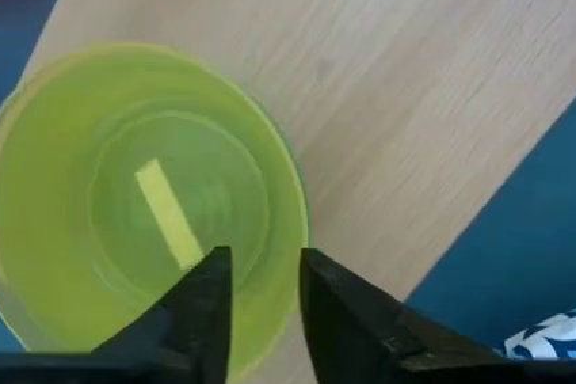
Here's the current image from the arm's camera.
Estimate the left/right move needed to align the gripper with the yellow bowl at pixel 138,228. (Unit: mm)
left: 47mm

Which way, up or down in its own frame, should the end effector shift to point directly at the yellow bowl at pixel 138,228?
down

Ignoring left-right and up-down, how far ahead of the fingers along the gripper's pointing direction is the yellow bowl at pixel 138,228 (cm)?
about 7.3cm

